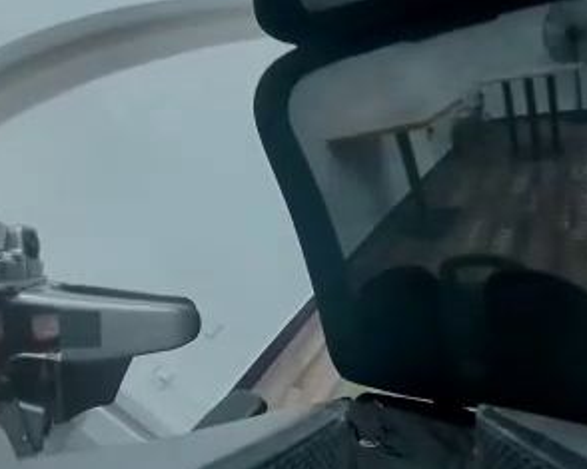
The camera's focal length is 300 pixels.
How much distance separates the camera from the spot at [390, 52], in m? Depth: 0.284 m.
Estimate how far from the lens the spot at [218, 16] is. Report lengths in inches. That's 48.0 in.
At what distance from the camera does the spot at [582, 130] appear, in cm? Looks like 17.0 cm.
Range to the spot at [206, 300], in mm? Maybe 1198 mm.
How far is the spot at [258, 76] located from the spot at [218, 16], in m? ~0.312 m
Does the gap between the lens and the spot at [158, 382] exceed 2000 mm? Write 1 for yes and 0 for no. 0
